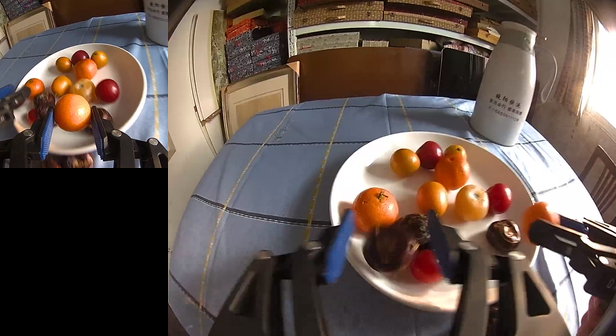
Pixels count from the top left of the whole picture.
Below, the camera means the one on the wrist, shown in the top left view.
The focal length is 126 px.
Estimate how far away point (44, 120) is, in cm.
9.4
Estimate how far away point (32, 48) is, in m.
0.501
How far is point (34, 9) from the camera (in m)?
1.083
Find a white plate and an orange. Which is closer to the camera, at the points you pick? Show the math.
White plate: pixel (133, 102), depth ≈ 16.6 cm
Orange: pixel (72, 112), depth ≈ 10.3 cm
Depths: 10.3 < 16.6
Closer to the camera: orange
